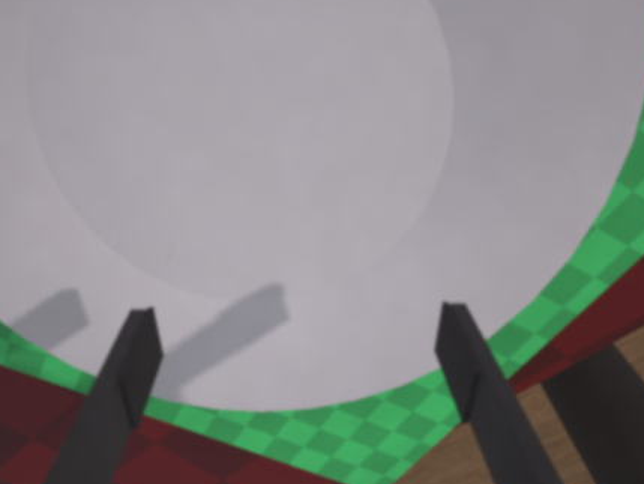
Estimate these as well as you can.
**Question:** distance from camera to the plate located at (242, 111)? Tell me briefly.
**Answer:** 14.8 cm.

**Question:** Which sits further from the lens, the spot at pixel (556, 298) or the spot at pixel (207, 23)? Answer in a sentence.
**Answer:** It would be the spot at pixel (556, 298).

**Question:** depth from camera for the spot at pixel (430, 471)
Answer in a sentence.
**Answer:** Its depth is about 175.7 cm.

**Question:** Which sits closer to the camera, the spot at pixel (311, 203) or the spot at pixel (383, 56), in this frame? Answer in a sentence.
**Answer:** The spot at pixel (383, 56) is closer.

